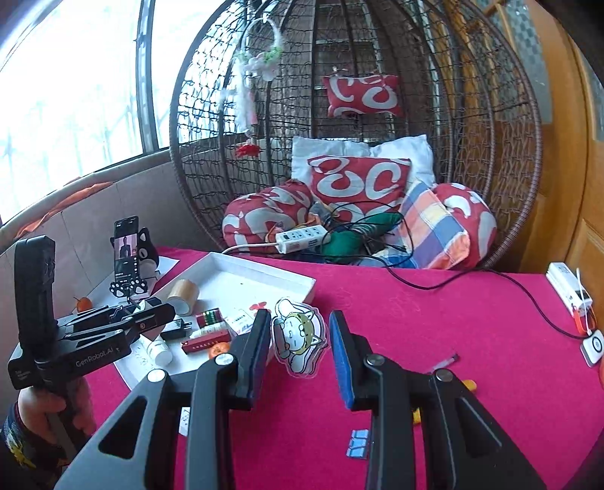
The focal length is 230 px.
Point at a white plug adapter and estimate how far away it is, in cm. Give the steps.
Pixel: (301, 239)
Opposite edges: (276, 244), (327, 233)
Apparent size = √((327 - 276)² + (244 - 233)²) = 52 px
True size ≈ 12.7 cm
Distance = focal length × true size / apparent size = 230 × 12.7 / 52 = 56.2 cm
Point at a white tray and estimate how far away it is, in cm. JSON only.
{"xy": [231, 285], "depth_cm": 44.1}
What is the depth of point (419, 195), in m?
0.576
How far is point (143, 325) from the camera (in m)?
0.157
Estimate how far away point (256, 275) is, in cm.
43.8
